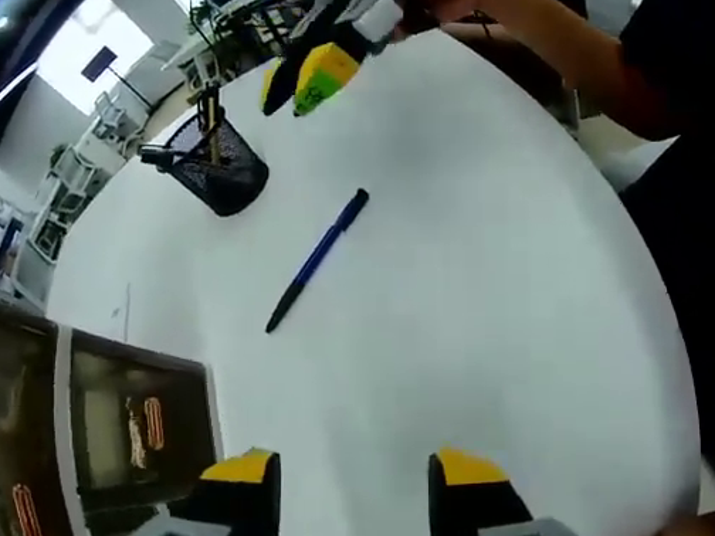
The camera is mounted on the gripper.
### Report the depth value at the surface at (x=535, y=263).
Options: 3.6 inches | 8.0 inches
8.0 inches

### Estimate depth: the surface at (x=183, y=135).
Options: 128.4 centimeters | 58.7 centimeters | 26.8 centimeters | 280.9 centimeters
26.8 centimeters

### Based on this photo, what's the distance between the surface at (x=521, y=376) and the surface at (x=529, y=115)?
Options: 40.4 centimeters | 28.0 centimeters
28.0 centimeters

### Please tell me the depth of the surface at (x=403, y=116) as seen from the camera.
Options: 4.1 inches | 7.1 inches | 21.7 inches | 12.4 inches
12.4 inches

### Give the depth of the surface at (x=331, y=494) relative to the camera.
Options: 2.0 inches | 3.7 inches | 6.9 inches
6.9 inches

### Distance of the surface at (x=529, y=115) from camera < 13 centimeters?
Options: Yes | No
No

